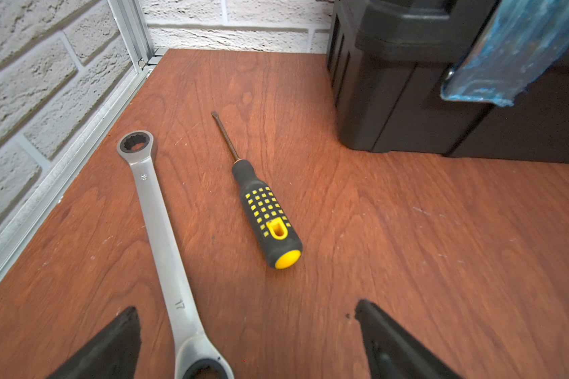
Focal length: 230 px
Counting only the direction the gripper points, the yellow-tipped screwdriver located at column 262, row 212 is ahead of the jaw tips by 6.7 cm.
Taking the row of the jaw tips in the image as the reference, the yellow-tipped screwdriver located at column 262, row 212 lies above it.
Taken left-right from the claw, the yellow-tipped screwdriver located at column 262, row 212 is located 0.6 cm right.
